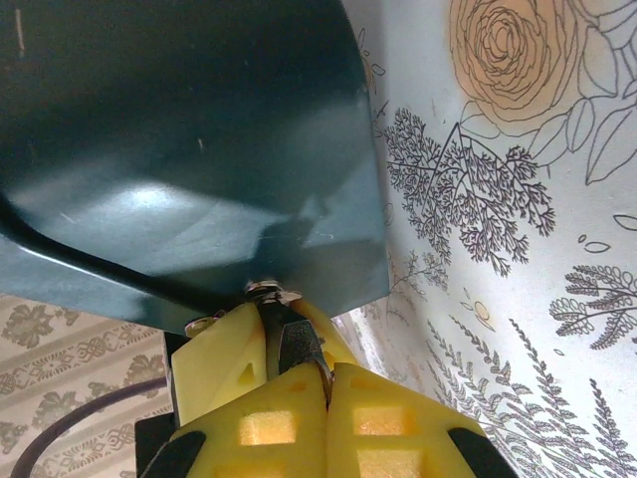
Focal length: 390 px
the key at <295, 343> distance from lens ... 100 mm
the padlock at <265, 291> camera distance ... 118 mm
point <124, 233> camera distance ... 74 mm
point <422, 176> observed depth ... 143 mm
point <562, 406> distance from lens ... 115 mm
